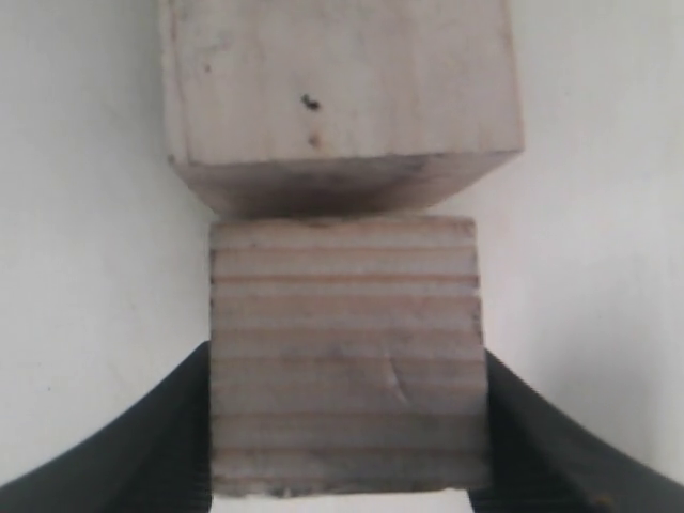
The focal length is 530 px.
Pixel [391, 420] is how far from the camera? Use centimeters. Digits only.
8
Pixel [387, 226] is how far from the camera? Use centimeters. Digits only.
9
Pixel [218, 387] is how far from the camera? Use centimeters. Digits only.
8
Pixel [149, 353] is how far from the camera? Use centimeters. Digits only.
13
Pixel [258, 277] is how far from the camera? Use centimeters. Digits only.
9
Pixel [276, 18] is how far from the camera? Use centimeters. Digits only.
8
